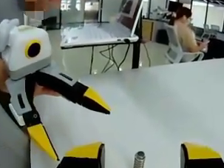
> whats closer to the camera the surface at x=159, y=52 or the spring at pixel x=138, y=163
spring at pixel x=138, y=163
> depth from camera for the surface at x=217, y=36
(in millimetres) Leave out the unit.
4056
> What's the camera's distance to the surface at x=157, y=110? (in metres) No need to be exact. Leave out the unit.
0.40
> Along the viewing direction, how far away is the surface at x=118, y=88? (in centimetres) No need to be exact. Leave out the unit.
52
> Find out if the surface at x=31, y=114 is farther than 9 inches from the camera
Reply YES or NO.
NO
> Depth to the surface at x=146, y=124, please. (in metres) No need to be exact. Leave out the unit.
0.35
